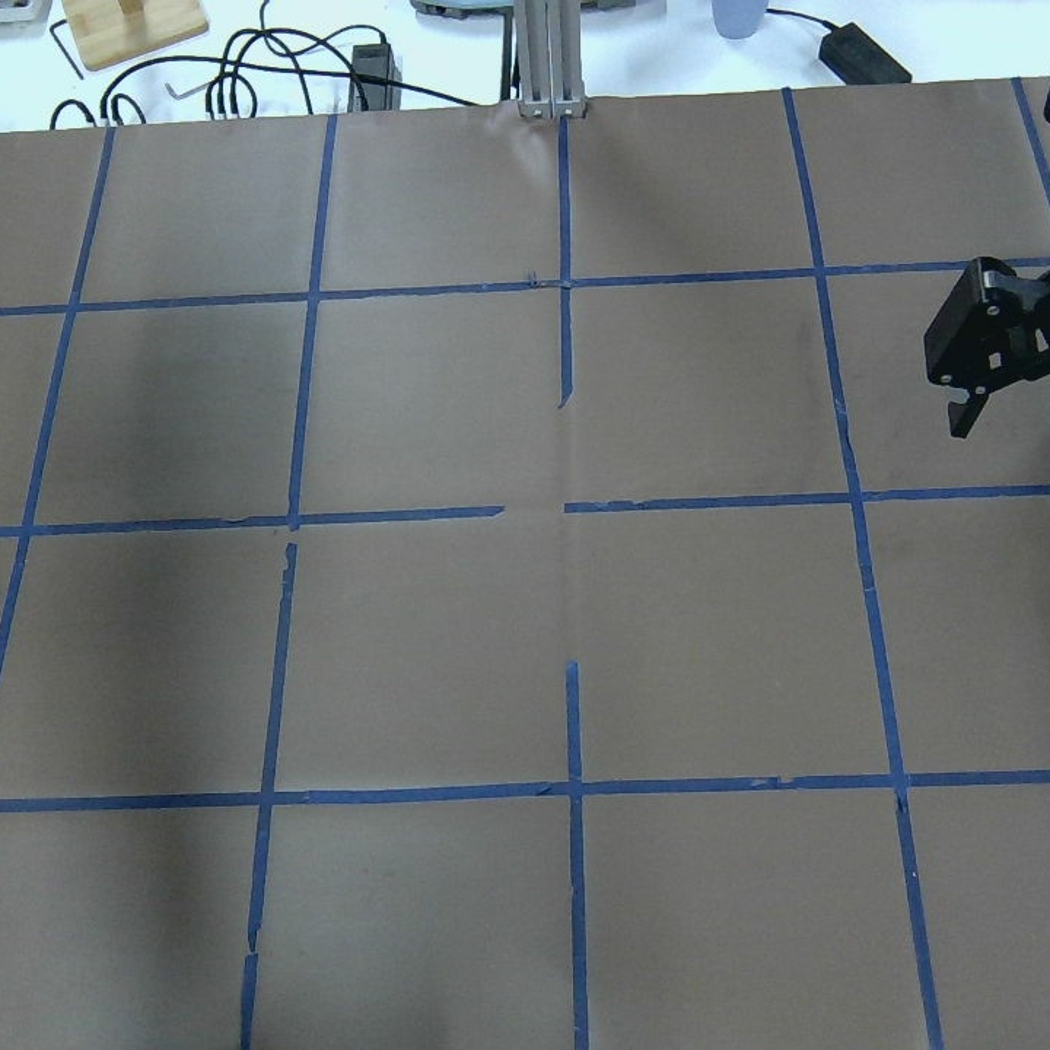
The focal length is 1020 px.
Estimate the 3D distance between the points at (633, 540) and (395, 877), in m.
0.330
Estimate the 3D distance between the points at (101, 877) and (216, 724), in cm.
13.8
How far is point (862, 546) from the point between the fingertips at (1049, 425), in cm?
33.8
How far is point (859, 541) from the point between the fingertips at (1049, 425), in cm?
34.0
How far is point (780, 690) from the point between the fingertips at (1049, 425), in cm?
34.3
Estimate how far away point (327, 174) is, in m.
1.057
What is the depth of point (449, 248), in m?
1.004
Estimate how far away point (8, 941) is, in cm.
76.6
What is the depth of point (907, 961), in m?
0.723
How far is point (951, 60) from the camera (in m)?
1.173
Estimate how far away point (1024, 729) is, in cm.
78.6
